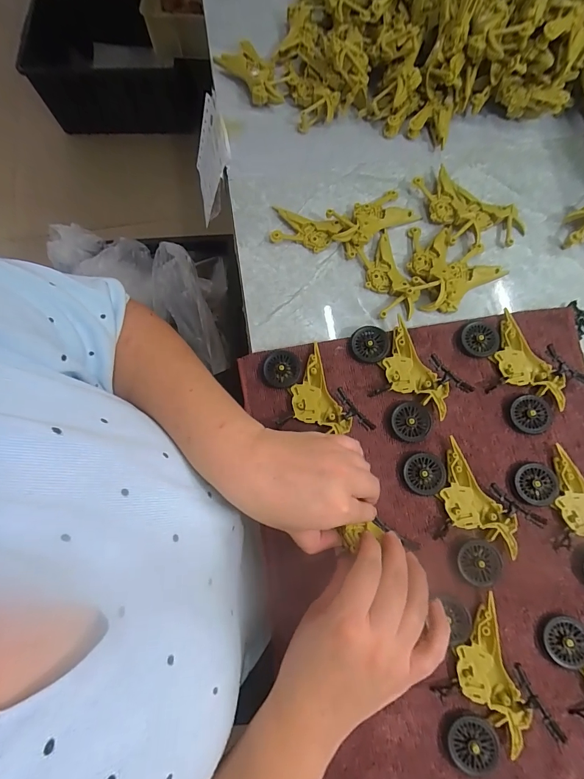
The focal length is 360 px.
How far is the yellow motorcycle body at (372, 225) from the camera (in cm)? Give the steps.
Edge pixels: (332, 238), (396, 198)
Physical size: about 8.2 cm
Size in the image = sqrt((396 - 332)^2 + (238 - 198)^2) = 75 px
Depth = focal length * physical size / size in the image = 360 * 8.2 / 75 = 39.4 cm
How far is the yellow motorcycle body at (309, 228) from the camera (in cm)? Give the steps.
Edge pixels: (274, 211), (342, 226)
Physical size: about 7.6 cm
Size in the image = sqrt((342 - 274)^2 + (226 - 211)^2) = 70 px
Depth = focal length * physical size / size in the image = 360 * 7.6 / 70 = 39.1 cm
